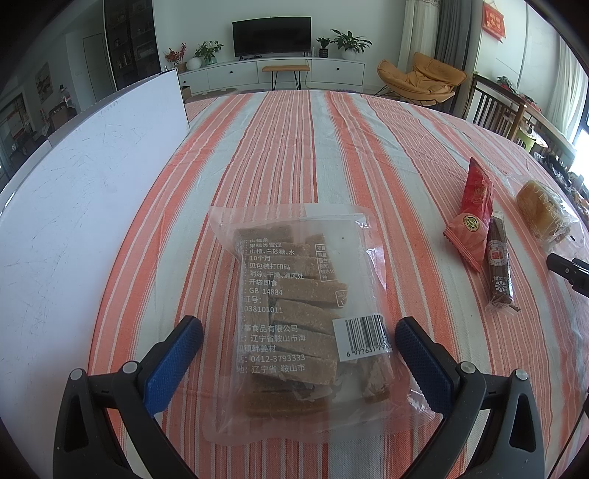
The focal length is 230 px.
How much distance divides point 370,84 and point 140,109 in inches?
106.59

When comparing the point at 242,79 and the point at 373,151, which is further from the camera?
the point at 242,79

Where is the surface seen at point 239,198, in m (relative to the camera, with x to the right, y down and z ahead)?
(-0.045, -0.042, 0.170)

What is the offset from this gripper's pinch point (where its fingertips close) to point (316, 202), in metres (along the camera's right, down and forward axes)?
(0.014, -0.071, 0.035)

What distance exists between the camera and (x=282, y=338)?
3.42 inches

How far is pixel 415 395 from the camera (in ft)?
0.276

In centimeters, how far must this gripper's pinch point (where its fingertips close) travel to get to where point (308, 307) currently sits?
3.7

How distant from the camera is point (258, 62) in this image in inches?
70.12

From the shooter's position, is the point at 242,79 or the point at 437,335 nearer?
the point at 437,335

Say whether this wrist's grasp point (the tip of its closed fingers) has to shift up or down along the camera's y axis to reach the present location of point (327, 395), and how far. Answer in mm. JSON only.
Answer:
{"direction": "down", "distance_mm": 22}

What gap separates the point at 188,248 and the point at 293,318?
0.093 metres

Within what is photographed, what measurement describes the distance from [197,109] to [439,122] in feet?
1.496

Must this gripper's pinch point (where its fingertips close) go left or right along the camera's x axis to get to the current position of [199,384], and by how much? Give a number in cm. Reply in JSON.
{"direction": "left", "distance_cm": 4.9}

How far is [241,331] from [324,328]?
0.034 m

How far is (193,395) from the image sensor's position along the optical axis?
0.088 m

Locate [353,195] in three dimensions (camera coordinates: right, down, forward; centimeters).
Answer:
(4.5, -4.4, 17.2)

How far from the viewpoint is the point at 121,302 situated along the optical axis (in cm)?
11.5

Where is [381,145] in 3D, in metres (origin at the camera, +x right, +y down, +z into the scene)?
(0.097, -0.123, 0.229)

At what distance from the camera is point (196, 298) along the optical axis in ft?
0.394

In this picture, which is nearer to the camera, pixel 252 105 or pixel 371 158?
pixel 371 158

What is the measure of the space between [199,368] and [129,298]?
0.230 ft

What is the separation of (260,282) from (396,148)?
8.90 inches

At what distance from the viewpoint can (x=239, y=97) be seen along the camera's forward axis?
13.98 inches

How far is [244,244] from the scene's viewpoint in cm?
11.5

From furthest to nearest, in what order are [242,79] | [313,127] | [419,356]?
1. [242,79]
2. [313,127]
3. [419,356]

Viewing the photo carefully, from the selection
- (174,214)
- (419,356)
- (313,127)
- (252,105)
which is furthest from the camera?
(252,105)

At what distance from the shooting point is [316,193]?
0.565ft
